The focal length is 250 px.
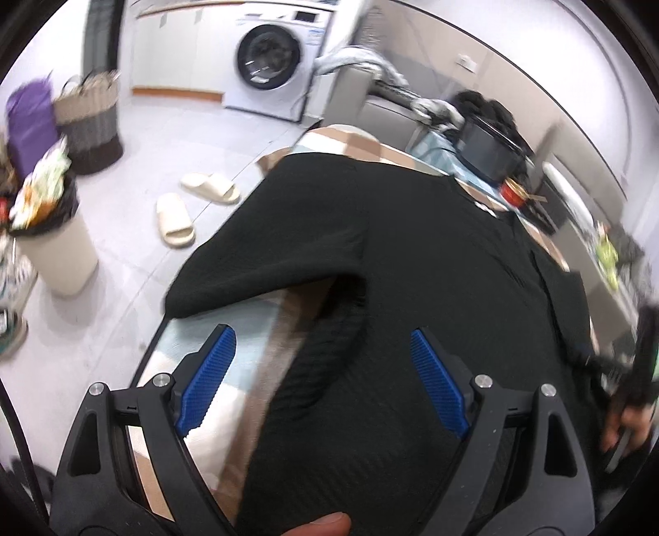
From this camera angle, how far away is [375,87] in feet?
4.751

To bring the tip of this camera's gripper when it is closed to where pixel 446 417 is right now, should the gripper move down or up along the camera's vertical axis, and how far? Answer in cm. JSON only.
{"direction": "down", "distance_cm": 2.2}

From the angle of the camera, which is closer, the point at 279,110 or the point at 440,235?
the point at 440,235

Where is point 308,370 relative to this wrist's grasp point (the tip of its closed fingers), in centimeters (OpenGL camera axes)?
(-0.8, -4.3, -3.5)

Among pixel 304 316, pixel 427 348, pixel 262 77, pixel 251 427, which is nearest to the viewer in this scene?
pixel 427 348

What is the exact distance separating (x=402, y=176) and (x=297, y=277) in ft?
1.044

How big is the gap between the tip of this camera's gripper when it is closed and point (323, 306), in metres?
0.081

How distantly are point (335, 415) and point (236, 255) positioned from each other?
156mm

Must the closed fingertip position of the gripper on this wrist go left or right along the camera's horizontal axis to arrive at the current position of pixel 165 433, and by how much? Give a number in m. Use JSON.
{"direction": "left", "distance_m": 0.041}

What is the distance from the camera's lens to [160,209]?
2.829 ft

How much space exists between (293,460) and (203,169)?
1361 mm

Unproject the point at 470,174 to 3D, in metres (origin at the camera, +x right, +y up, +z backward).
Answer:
(0.687, 0.382, -0.967)

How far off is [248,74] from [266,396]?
6.912ft

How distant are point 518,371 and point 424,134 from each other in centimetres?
155.8

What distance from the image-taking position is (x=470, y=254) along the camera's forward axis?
0.346 meters

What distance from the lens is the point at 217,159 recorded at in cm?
127.6

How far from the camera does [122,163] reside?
107.6cm

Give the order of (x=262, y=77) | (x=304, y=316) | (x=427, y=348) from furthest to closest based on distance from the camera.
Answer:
(x=262, y=77)
(x=304, y=316)
(x=427, y=348)

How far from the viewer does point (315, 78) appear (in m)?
1.564

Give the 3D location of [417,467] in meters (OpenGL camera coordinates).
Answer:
(0.073, -0.156, -0.131)

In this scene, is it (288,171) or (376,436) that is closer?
(376,436)

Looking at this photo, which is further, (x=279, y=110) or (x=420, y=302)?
(x=279, y=110)

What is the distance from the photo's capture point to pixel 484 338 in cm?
24.4

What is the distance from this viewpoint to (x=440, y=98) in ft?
6.020

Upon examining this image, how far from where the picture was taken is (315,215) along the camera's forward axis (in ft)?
0.934

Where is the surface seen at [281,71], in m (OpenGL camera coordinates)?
(-0.271, 1.324, -1.434)

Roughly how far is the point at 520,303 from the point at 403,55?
91.77 inches
